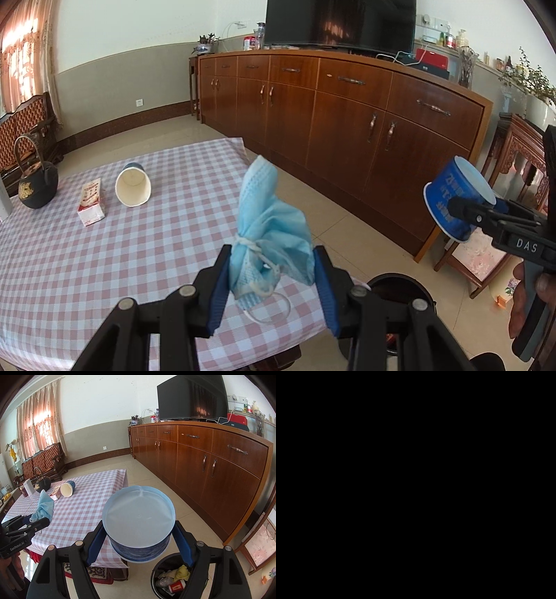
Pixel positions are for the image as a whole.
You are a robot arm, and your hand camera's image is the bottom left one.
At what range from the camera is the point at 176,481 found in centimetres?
107.3

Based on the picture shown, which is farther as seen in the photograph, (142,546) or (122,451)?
(122,451)

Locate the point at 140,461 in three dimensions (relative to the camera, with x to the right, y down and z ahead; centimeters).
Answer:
(2.7, -64.6, 202.1)

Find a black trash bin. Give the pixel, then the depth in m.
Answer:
(172,580), 0.400 m

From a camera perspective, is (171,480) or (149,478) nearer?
(171,480)

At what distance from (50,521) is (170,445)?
3.638 feet

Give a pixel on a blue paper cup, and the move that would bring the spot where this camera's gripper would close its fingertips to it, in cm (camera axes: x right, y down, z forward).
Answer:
[139, 521], offset (0.0, -1.2, -3.9)

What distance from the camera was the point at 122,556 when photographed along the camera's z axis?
106 mm

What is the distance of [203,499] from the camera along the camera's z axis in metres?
0.750

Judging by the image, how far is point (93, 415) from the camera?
6.270 ft

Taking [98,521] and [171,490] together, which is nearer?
[98,521]

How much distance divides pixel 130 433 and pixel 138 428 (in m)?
0.709

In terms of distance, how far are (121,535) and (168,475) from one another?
3.954 feet

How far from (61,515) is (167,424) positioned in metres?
1.125

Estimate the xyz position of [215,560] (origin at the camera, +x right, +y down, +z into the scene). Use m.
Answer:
(0.060, 0.052, 0.054)

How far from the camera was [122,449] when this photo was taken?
2.657 meters

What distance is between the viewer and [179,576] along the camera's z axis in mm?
392

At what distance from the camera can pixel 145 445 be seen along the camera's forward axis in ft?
5.081

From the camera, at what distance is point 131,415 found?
86.48 inches
